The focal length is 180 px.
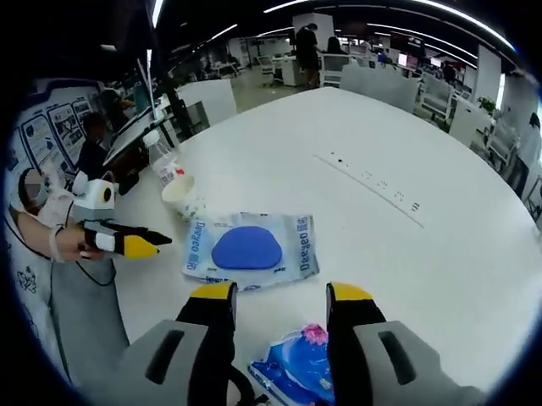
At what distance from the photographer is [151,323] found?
196mm

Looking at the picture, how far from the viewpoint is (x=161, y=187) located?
425mm

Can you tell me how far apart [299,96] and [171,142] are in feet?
4.081

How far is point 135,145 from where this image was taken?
1.369 ft

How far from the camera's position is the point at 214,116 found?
1.810m

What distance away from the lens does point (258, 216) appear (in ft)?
0.995

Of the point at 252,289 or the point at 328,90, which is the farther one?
the point at 328,90

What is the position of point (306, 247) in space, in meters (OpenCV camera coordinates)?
(0.038, 0.059, 0.246)

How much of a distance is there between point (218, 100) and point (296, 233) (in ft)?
6.709

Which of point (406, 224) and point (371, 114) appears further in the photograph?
point (371, 114)

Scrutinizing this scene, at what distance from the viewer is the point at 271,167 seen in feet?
1.325

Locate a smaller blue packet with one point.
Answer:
(295, 372)

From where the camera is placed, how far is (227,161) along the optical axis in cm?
44.6

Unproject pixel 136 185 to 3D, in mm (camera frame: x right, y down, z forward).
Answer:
(-487, -69, 463)

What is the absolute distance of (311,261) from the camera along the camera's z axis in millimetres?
228

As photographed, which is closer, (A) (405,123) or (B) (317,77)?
(A) (405,123)

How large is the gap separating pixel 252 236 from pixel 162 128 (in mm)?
1503

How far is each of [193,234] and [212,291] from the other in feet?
0.733
